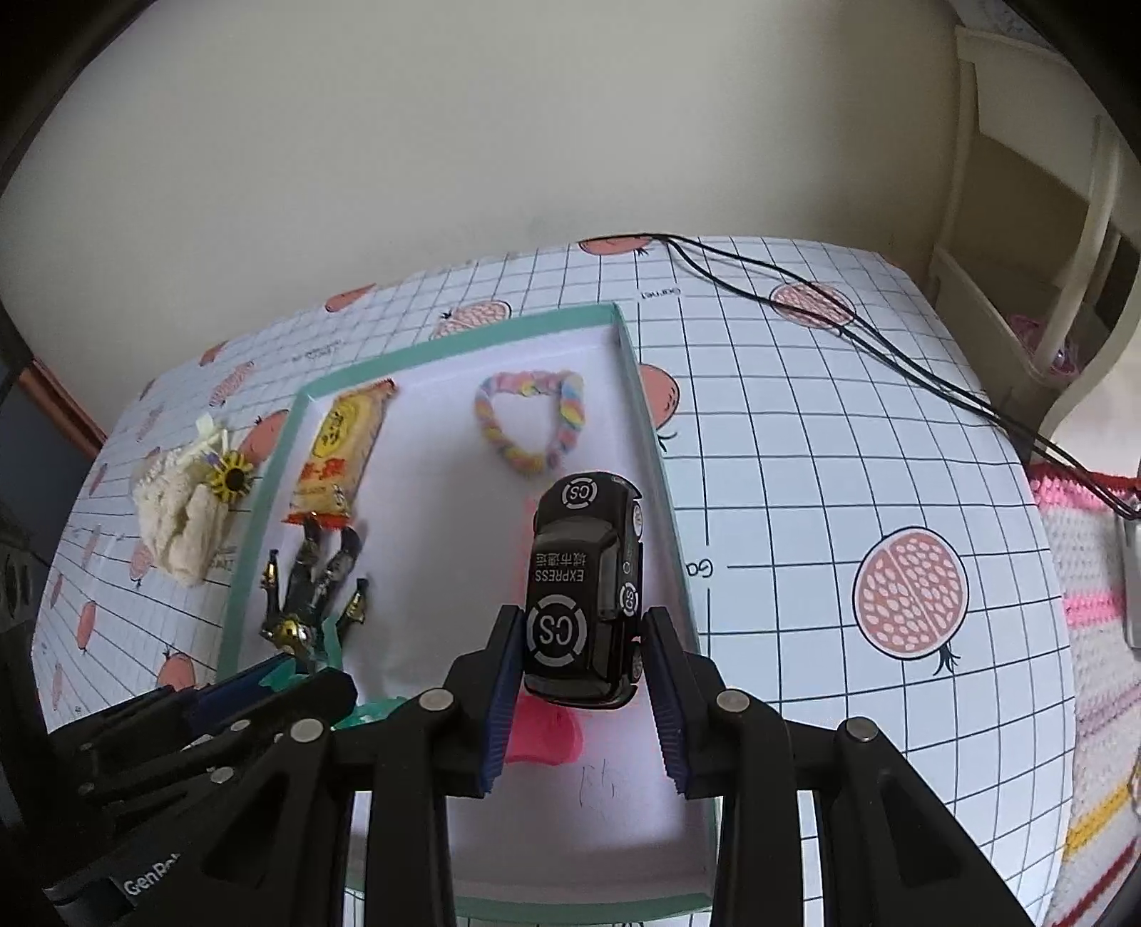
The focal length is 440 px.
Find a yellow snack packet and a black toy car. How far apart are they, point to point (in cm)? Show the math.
Yellow snack packet: pixel (342, 446), depth ≈ 22.3 cm
Black toy car: pixel (584, 577), depth ≈ 11.4 cm
Difference across the image ≈ 14.5 cm
Depth difference = 22.3 − 11.4 = 10.9 cm
Total distance = √(difference across the image² + depth difference²) = √(14.5² + 10.9²) = 18.1 cm
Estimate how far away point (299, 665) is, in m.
0.15
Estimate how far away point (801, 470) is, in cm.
19.8
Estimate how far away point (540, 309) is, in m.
0.30
